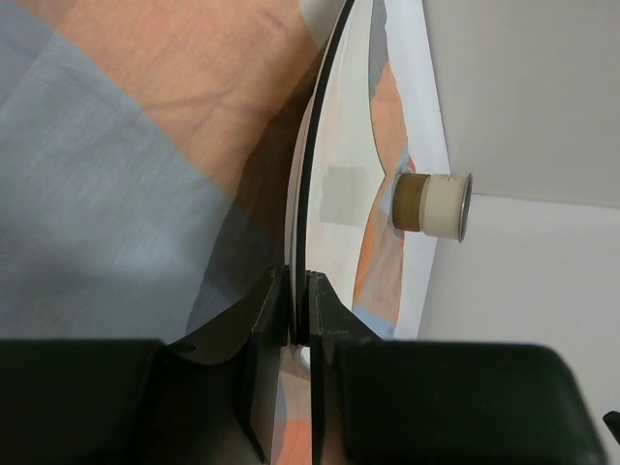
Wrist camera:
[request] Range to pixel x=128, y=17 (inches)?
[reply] 4.7 inches.
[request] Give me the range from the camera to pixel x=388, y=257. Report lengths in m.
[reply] 0.427 meters.
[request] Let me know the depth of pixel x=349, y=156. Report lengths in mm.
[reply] 293 millimeters.
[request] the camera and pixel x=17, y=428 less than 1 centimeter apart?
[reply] No.
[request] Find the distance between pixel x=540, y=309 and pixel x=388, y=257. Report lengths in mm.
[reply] 457 millimeters.
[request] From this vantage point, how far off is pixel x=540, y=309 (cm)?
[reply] 70.6 centimeters.
